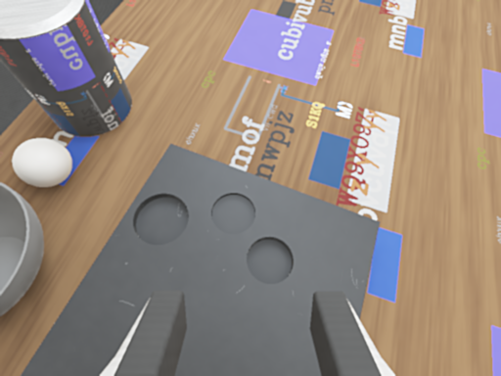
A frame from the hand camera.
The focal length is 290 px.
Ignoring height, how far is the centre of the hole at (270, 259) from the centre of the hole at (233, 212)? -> 4.5 cm
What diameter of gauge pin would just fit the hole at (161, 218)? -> 4.1 cm
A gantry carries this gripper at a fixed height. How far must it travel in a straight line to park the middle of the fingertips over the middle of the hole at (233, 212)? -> 7.6 cm
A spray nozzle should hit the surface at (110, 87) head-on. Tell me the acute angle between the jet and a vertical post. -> 90°
